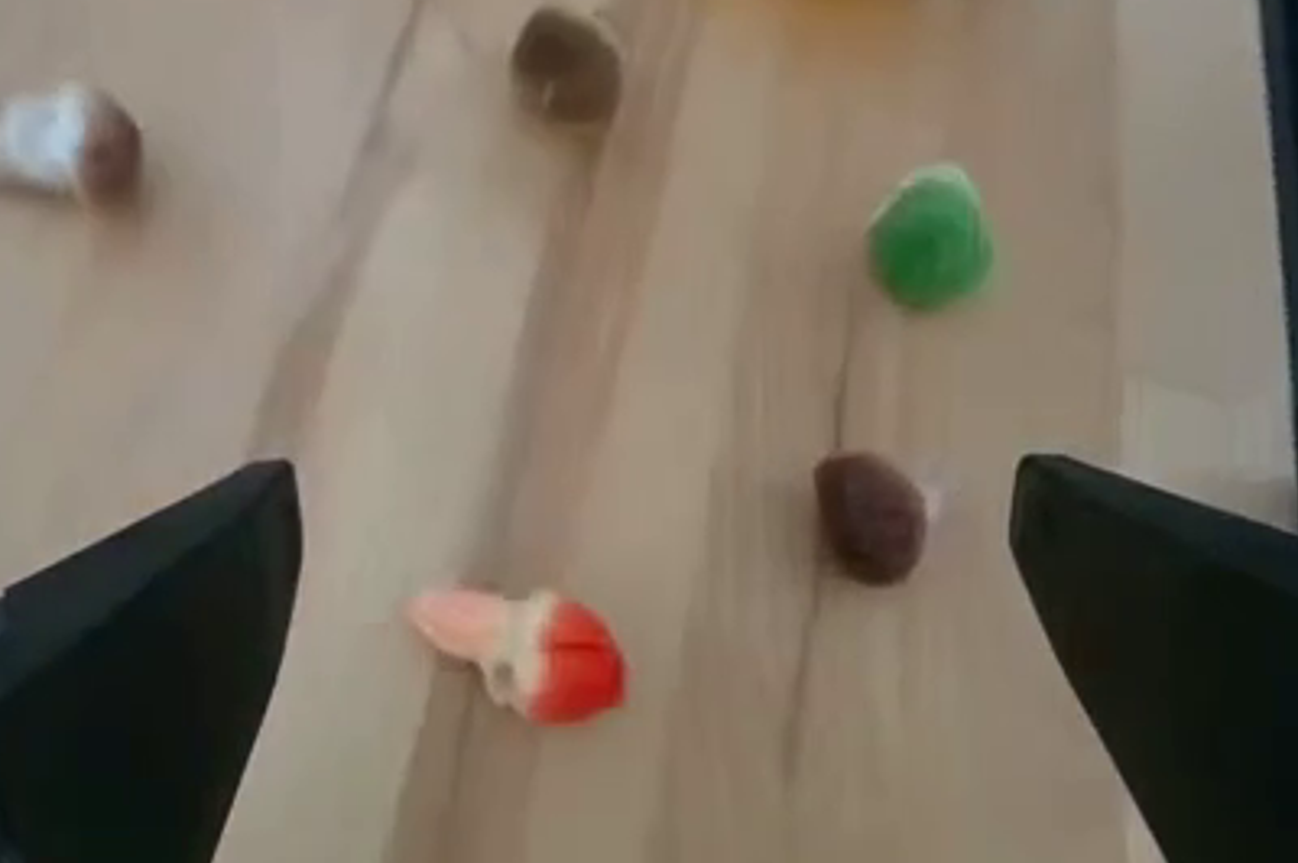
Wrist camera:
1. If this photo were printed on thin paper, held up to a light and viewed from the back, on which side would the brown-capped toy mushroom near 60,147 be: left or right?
right
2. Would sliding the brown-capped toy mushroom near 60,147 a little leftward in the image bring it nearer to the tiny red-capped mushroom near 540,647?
no
